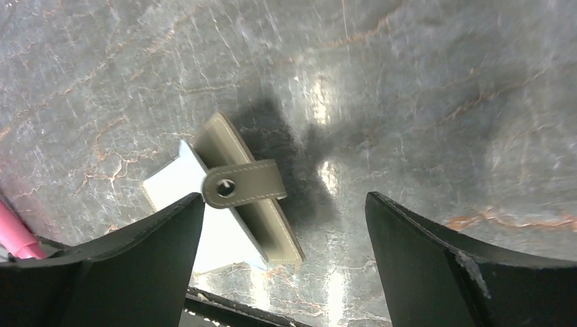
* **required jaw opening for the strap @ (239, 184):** 2.1 centimeters.
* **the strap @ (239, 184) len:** 4.2 centimeters.
